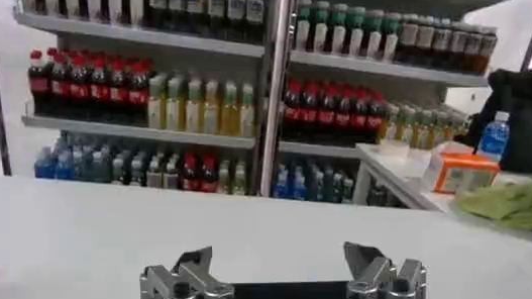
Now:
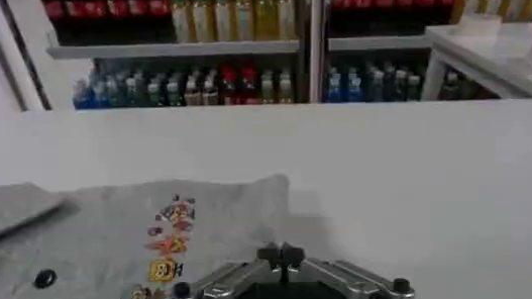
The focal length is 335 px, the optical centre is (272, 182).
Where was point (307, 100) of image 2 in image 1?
[258, 190]
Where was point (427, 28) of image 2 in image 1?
[357, 145]
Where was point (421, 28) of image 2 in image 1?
[352, 144]
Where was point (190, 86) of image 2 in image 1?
[153, 165]
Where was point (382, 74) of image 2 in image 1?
[322, 175]
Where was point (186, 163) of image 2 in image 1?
[157, 234]
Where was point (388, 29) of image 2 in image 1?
[328, 141]
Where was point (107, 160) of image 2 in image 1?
[91, 225]
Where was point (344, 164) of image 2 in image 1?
[279, 245]
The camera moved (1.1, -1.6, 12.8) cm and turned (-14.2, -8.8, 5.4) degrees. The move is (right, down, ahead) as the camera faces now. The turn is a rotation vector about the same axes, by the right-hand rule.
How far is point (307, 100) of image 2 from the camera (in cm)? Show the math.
In image 1: (258, 190)
Lens distortion: small
Without the rotation = (258, 190) rotated by (14.2, 8.8, -5.4) degrees = (307, 104)
Parallax in y = 104 − 100 = 4 px, too small to triangulate
Depth by eye ≈ 120.7 cm
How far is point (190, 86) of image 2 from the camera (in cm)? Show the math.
In image 1: (153, 165)
Lens distortion: small
Without the rotation = (153, 165) rotated by (14.2, 8.8, -5.4) degrees = (200, 91)
Parallax in x = 200 − 190 = 10 px
Pixels from centre = 200 − 272 = -72 px
Depth = (focal length × move right − pixels from centre × move ahead) ÷ parallax = (335 × 1.1 − (-72) × 12.8) ÷ 10 = (368.5 − (-921.6)) ÷ 10 = 1290.1 ÷ 10 = 129.0 cm
